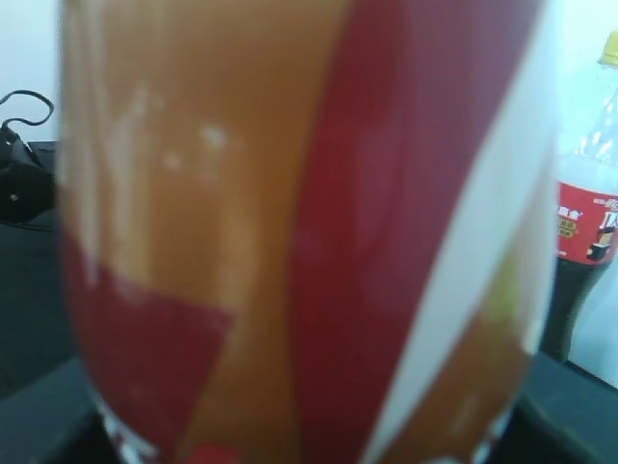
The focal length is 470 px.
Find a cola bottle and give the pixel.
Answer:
(584, 251)

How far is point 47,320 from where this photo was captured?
30.5 centimetres

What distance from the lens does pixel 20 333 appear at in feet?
0.972
